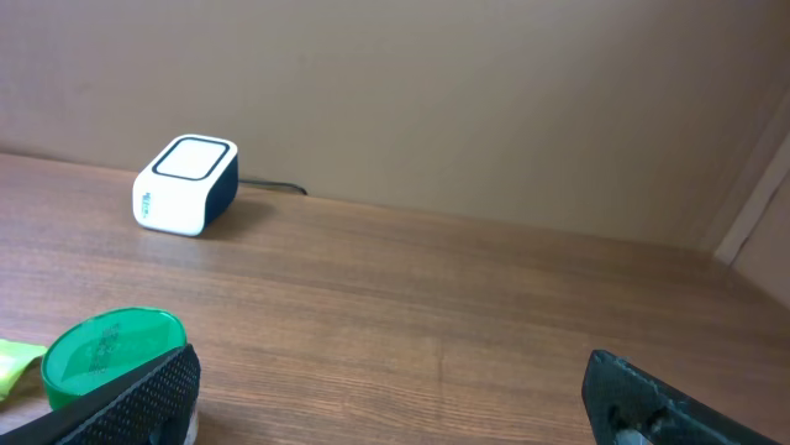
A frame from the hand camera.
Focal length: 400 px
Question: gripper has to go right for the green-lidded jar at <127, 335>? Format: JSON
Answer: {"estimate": false}

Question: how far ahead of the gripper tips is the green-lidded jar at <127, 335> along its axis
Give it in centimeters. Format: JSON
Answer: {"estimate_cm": 10.2}

